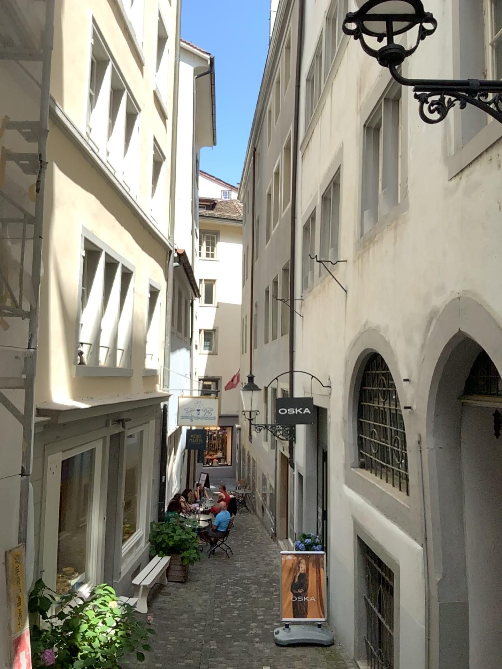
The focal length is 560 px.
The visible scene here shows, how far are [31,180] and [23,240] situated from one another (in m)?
0.32

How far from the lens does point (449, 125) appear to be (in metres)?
4.10

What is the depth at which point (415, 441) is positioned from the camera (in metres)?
4.70

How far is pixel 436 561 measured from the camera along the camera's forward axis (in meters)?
4.52

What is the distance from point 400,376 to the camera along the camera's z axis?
16.2ft

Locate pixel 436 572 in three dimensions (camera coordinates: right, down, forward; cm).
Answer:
(149, 193, 452)

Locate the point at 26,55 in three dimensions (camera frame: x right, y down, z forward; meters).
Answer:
(-1.26, -1.54, 3.12)

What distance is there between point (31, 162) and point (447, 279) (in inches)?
114

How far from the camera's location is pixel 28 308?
10.3ft

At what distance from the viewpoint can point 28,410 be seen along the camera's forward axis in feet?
10.6

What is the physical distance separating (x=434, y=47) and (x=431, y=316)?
7.14 ft

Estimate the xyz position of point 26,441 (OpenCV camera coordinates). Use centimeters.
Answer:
(-129, 62, 321)

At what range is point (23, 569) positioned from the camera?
3205mm

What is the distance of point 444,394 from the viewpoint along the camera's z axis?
445cm

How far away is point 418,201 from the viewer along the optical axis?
470 centimetres
